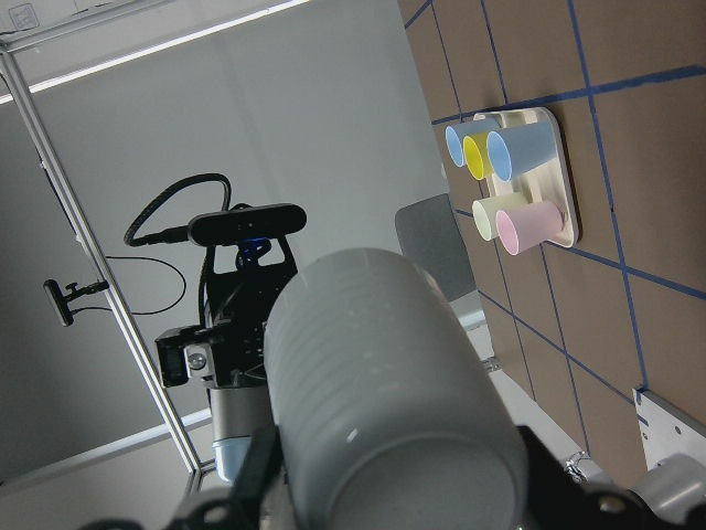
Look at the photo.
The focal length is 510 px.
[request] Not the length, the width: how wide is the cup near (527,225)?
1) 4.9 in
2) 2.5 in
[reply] 2
